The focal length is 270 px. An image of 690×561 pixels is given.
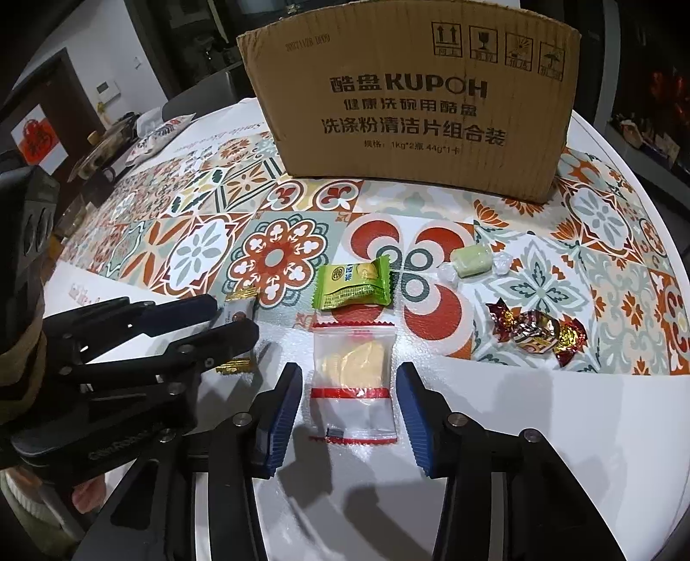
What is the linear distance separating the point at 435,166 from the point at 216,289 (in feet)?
0.63

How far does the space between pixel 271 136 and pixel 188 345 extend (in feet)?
1.12

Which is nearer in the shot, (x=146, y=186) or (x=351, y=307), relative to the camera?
(x=351, y=307)

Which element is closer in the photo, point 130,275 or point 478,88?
point 478,88

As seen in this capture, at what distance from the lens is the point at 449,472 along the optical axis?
0.06m

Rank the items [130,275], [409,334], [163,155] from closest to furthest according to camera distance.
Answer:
[409,334]
[130,275]
[163,155]

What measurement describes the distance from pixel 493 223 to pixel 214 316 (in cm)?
20.9

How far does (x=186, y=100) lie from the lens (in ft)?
2.04

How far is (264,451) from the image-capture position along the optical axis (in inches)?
2.60

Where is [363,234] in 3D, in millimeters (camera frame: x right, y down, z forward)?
(10, -44, 183)

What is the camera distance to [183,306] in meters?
0.14

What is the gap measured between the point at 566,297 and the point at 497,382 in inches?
3.07

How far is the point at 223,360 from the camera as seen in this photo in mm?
118

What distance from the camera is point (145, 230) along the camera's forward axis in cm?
27.3

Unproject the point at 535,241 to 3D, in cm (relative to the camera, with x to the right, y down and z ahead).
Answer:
(13.4, -4.0, 15.4)

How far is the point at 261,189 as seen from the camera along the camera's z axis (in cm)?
24.6

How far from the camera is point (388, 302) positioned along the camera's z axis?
0.478 feet

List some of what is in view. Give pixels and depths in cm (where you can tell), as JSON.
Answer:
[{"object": "clear packet", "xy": [354, 384]}, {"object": "cardboard box", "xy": [410, 108], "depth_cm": 14.3}]
